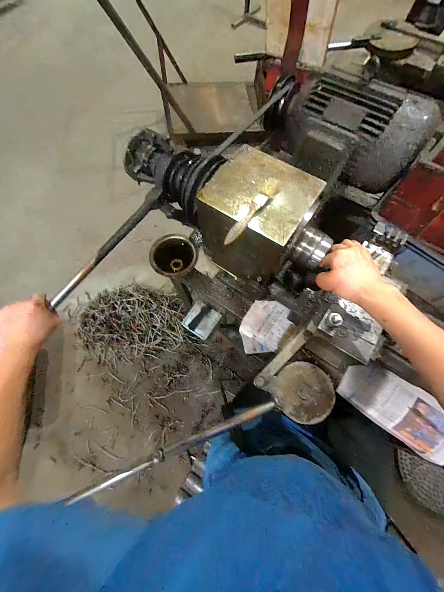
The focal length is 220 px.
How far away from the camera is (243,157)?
16.14 inches

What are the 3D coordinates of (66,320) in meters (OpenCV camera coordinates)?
(-0.936, 0.148, 1.341)

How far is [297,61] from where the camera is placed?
2.202 feet

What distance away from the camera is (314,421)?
0.380 m

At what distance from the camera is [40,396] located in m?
1.184

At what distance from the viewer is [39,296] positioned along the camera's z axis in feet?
1.385

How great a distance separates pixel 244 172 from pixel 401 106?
1.293 ft

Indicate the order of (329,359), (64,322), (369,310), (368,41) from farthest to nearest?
(64,322) → (368,41) → (329,359) → (369,310)

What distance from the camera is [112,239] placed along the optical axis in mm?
460

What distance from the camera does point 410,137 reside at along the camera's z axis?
0.466 m

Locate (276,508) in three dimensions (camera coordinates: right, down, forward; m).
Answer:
(0.082, 0.319, 0.334)

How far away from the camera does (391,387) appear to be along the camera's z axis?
1.706ft

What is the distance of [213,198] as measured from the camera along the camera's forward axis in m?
0.379

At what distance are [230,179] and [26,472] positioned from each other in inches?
62.48

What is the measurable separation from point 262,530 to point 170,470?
1.017 m

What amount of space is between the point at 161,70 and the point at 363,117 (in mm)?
1908

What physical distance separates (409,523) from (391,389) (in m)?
0.987

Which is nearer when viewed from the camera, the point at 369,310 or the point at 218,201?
the point at 369,310

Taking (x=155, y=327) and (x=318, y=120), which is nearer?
(x=318, y=120)

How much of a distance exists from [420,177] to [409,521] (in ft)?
4.567

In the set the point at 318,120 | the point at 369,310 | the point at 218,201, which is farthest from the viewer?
the point at 318,120

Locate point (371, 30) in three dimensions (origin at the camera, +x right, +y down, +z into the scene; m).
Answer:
(0.586, -1.041, 0.872)

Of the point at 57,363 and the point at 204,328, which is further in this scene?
the point at 57,363
